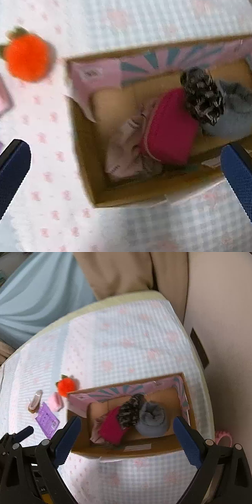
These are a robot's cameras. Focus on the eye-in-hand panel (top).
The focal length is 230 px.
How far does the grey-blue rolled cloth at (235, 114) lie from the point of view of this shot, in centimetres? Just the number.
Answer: 29
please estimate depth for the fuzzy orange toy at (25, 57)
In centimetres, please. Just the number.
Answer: 30
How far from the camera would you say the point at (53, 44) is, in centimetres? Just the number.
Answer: 35
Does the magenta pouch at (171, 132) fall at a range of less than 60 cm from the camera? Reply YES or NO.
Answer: YES
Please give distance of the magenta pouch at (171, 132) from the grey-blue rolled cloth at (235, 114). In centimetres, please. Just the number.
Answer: 10
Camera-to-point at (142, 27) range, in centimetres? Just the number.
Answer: 37
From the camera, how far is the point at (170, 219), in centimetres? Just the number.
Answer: 32
